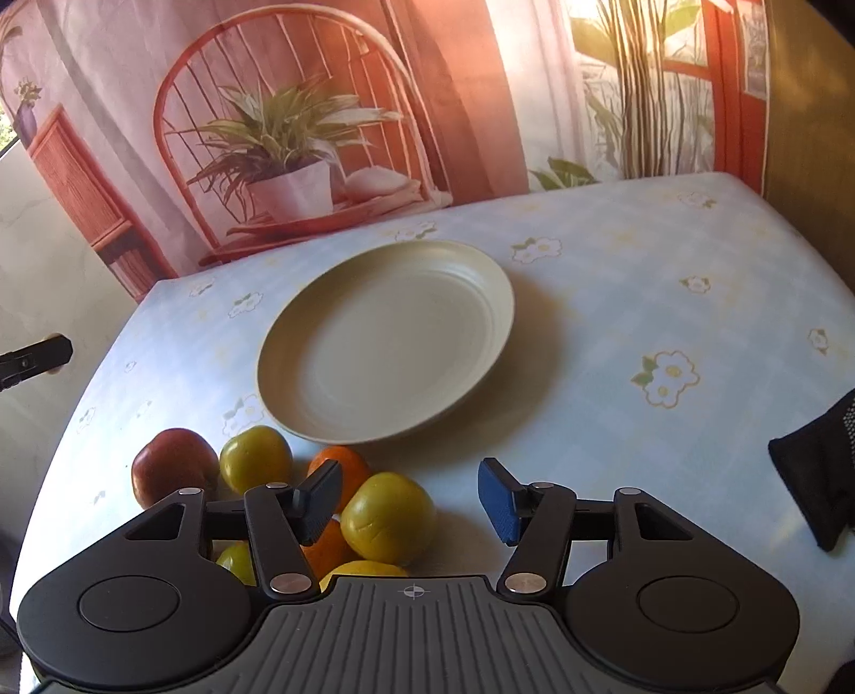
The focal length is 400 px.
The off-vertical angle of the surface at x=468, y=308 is 77 degrees.
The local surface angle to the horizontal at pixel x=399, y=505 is 34 degrees.
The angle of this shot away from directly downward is 46 degrees.
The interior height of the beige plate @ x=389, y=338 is 22 mm.
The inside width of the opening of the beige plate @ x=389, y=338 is 186 mm.
